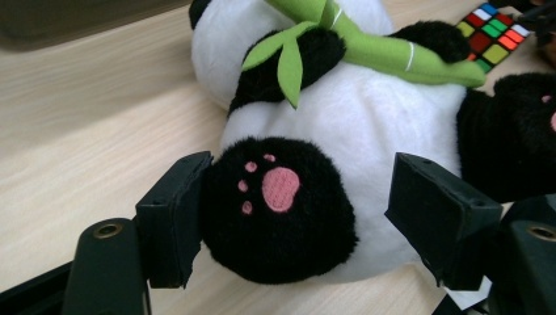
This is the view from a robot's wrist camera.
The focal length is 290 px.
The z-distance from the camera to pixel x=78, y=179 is 183 mm.
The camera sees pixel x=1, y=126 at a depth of 190 mm.
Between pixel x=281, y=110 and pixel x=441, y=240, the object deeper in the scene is pixel x=281, y=110.
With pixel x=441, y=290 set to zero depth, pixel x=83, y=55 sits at 35 mm.
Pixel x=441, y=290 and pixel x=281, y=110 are 169 mm apart.
